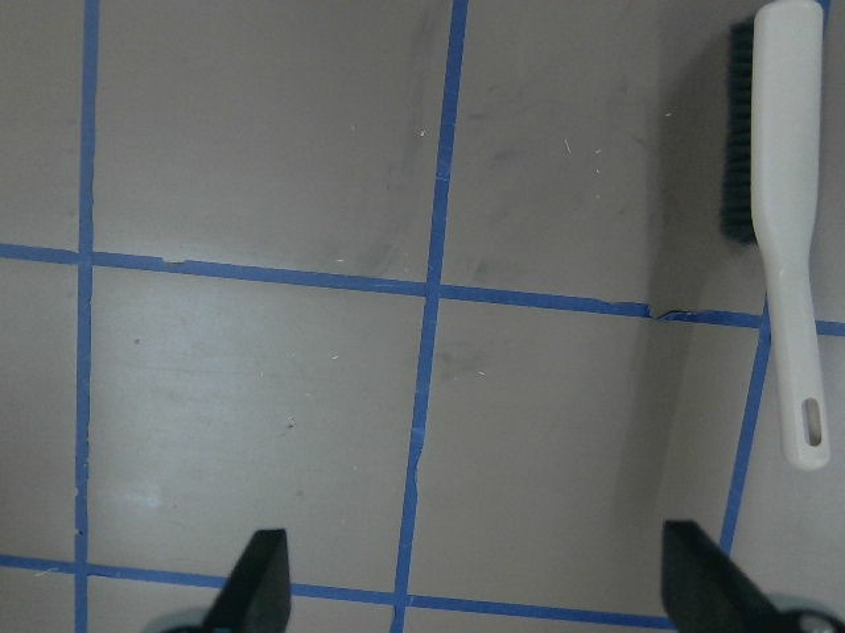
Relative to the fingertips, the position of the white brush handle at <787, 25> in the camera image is higher.
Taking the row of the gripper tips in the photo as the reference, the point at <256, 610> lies below it.
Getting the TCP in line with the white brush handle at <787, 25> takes 19.8 centimetres to the right and 20.9 centimetres up.
